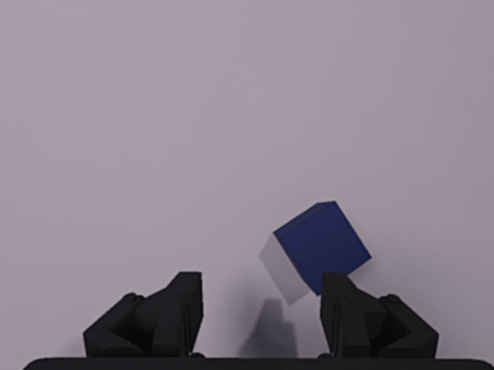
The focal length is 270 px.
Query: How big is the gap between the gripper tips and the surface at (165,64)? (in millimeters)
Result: 173 millimeters
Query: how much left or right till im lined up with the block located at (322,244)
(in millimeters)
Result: right 34 millimeters
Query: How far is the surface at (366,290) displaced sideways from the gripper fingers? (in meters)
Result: right 0.074 meters
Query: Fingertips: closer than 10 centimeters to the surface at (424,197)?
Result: no
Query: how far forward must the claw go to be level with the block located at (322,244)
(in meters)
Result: 0.035 meters
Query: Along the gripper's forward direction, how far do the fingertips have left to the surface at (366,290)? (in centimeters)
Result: 6.4 centimeters
